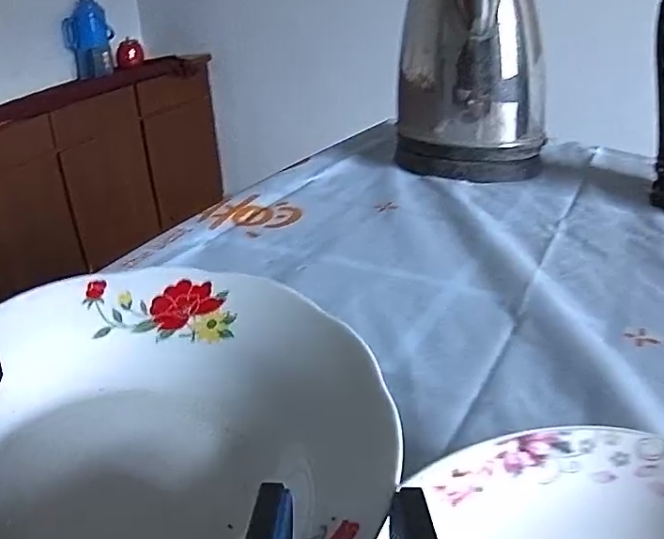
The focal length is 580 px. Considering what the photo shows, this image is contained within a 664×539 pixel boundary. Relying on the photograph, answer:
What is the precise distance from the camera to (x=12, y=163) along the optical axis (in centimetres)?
168.3

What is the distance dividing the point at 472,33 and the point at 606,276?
0.267 meters

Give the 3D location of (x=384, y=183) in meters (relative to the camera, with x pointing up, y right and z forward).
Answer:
(0.081, 0.049, 0.540)

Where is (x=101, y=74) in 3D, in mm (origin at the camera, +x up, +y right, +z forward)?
(826, -932, 2156)

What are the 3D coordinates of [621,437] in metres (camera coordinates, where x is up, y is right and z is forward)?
(-0.057, 0.104, 0.181)

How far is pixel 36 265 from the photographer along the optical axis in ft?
6.044

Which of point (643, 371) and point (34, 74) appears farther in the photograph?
point (34, 74)

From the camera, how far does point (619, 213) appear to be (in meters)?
0.468

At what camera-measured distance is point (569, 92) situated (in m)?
1.637

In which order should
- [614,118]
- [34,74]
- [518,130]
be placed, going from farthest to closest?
[34,74], [614,118], [518,130]

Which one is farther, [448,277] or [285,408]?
[448,277]

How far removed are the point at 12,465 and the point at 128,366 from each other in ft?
0.177

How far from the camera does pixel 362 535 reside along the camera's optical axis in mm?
117

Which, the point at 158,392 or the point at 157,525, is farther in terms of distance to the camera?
the point at 158,392

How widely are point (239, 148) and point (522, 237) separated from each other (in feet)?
7.178

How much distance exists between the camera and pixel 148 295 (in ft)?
0.656

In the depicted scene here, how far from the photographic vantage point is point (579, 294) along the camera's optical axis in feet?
1.134

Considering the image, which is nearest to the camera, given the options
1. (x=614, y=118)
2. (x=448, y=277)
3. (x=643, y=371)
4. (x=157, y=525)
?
(x=157, y=525)

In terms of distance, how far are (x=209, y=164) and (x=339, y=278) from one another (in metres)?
2.256

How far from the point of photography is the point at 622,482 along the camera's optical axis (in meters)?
0.179

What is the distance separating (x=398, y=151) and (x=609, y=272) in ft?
0.949

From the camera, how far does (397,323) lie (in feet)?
1.065

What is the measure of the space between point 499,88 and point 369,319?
12.38 inches
